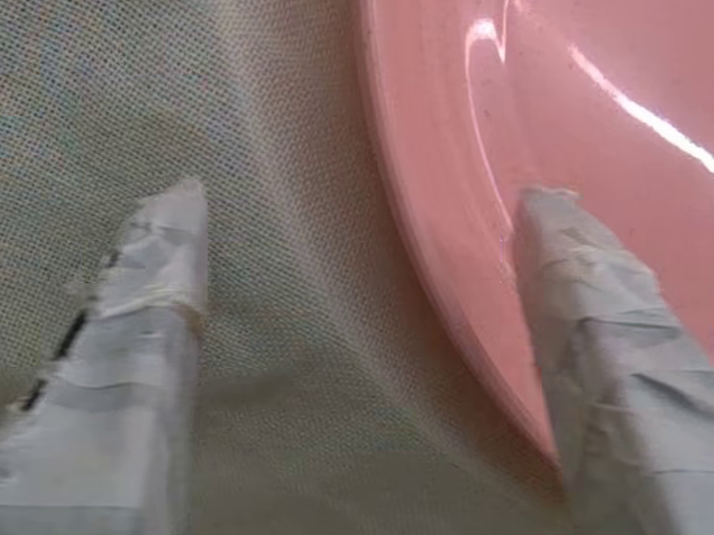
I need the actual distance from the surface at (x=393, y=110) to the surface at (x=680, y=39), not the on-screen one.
6.8 centimeters
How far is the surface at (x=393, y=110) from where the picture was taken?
11.2 centimeters
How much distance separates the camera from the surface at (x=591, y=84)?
14.5 centimeters
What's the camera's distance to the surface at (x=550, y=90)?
14.1 centimeters
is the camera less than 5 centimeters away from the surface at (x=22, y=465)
no
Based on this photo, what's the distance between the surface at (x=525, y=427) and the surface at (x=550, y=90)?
5.4 centimeters
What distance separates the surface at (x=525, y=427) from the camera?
12.8 centimeters
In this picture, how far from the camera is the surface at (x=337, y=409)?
13.9 centimeters
